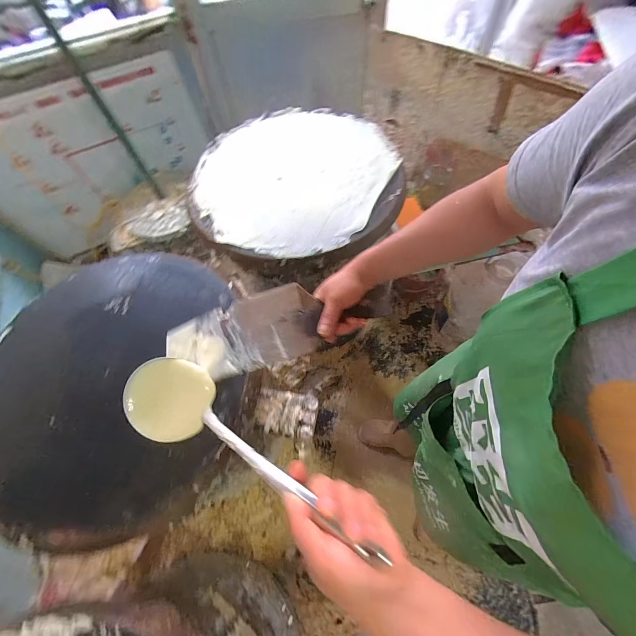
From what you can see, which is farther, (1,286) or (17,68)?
(1,286)

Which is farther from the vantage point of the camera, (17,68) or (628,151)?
(17,68)

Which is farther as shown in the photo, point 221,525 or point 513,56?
point 513,56

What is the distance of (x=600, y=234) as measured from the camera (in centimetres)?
19.4

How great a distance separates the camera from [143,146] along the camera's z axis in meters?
1.457

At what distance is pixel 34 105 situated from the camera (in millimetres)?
1174

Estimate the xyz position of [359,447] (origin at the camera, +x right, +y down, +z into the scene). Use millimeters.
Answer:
(175, 548, 1328)

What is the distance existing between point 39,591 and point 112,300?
1018 mm

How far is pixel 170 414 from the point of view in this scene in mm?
430

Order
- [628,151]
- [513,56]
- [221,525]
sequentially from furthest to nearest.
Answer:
[513,56], [221,525], [628,151]

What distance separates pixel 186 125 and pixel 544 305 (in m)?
1.736

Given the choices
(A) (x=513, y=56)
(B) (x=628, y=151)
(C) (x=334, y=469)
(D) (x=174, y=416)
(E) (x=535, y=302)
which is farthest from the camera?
(A) (x=513, y=56)

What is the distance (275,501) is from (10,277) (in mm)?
1607

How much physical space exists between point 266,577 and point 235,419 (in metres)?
0.757

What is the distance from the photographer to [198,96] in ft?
4.642

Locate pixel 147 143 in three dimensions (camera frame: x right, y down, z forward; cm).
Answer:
(-79.1, -81.0, 146.1)

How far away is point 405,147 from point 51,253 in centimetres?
184.9

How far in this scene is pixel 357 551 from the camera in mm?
272

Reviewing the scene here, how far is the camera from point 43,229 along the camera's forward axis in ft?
5.212

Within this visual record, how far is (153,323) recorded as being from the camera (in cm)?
76.3

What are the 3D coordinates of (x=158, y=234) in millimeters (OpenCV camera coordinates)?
(-729, -382, 1434)

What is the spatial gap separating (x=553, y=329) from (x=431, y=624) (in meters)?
0.250

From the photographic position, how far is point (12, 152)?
1.287 meters
